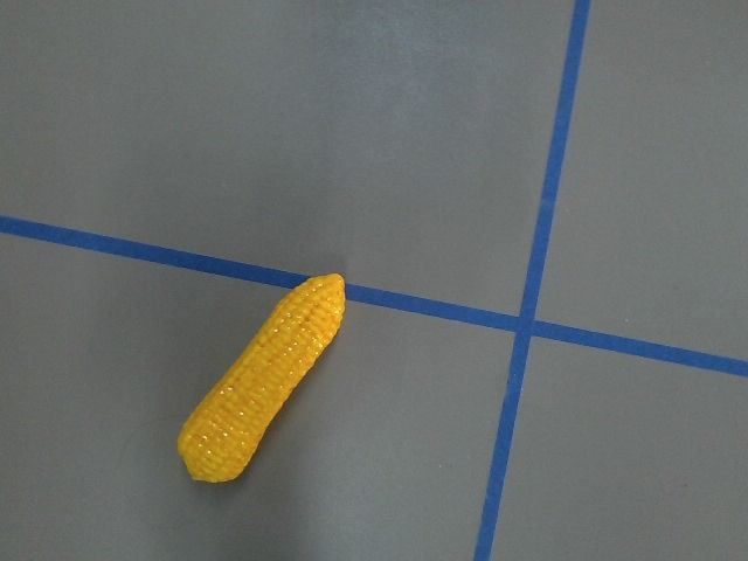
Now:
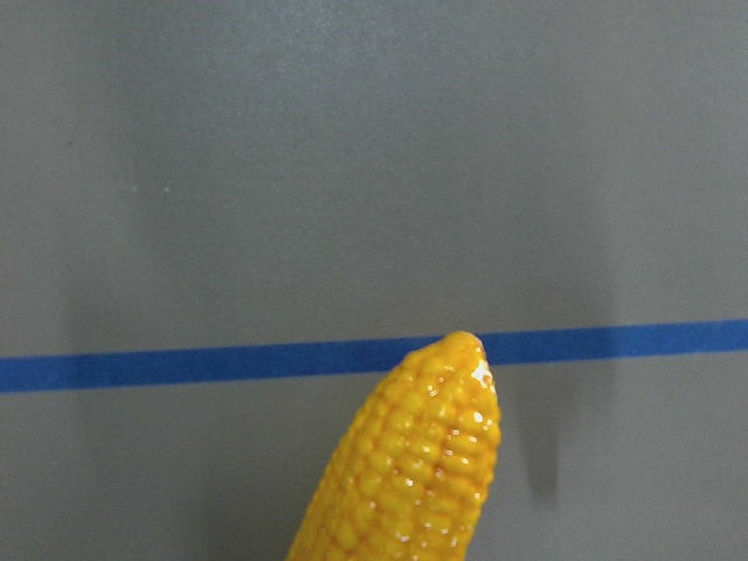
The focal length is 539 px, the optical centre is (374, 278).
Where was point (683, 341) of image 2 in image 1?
[452, 313]
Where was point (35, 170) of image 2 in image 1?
[170, 163]
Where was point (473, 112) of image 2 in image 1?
[370, 181]
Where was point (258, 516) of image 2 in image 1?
[226, 345]
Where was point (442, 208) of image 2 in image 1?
[346, 221]
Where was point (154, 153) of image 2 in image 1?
[223, 168]
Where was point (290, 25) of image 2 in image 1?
[296, 126]
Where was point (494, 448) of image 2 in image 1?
[334, 321]
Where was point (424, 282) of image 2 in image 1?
[331, 253]
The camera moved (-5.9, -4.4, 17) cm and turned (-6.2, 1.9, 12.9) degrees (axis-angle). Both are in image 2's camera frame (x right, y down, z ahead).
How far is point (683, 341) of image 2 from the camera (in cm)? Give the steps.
Match in image 1: (452, 313)
Lens distortion: small
Corrected for the turn = (452, 313) rotated by (6.2, -1.9, -12.9) degrees = (433, 239)
Disparity in x = 433 - 683 = -250 px
Pixels from centre = 433 - 374 = 59 px
Depth = (focal length * move right - pixels from centre * move ahead) / disparity = (539 * (-5.9) - 59 * 17) / (-250) = (-3180.1 - 1003) / (-250) = -4183.1 / (-250) = 16.7 cm
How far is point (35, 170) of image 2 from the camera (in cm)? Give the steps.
Match in image 1: (170, 163)
Lens distortion: small
Corrected for the turn = (170, 163) rotated by (6.2, -1.9, -12.9) degrees = (116, 152)
Disparity in x = 116 - 35 = 81 px
Pixels from centre = 116 - 374 = -258 px
Depth = (focal length * move right - pixels from centre * move ahead) / disparity = (539 * (-5.9) - (-258) * 17) / 81 = (-3180.1 - (-4386)) / 81 = 1205.9 / 81 = 14.9 cm
